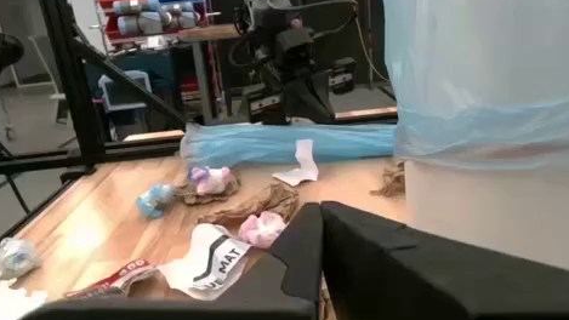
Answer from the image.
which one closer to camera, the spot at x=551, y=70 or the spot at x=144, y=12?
The spot at x=551, y=70
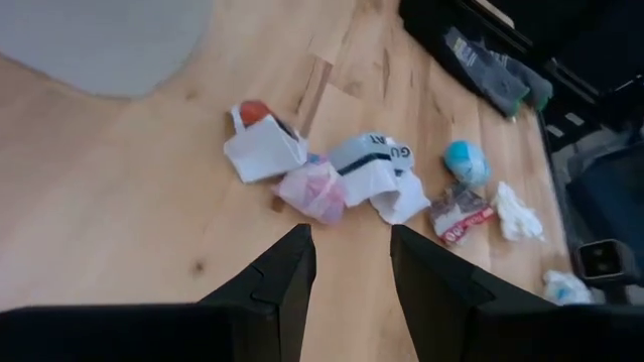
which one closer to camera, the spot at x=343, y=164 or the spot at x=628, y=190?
The spot at x=343, y=164
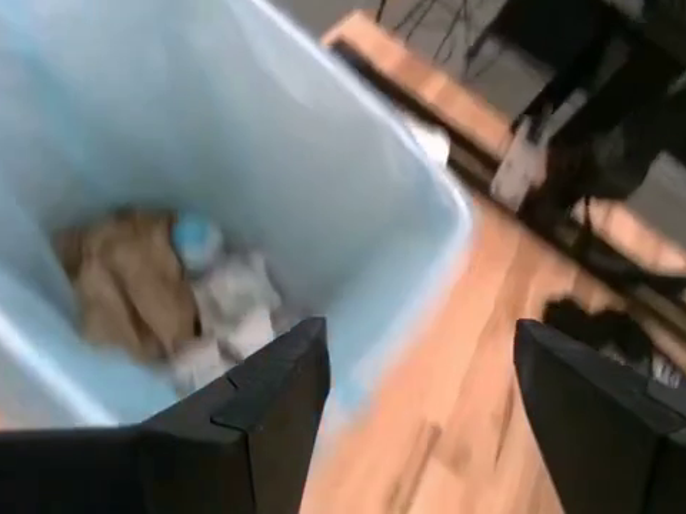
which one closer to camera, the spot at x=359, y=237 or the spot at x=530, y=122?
The spot at x=359, y=237
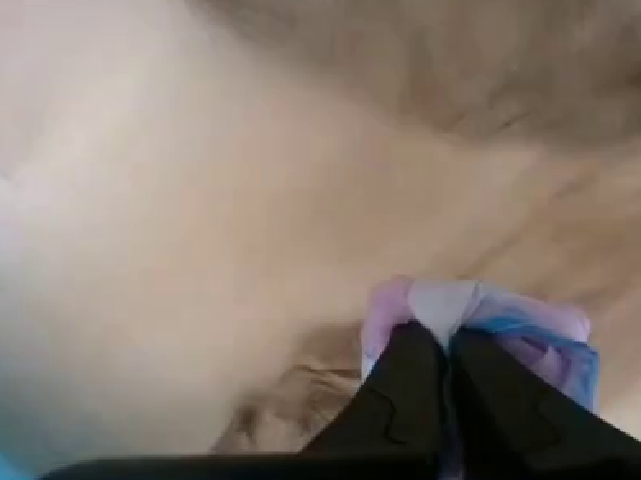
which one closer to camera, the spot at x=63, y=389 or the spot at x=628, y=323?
The spot at x=628, y=323
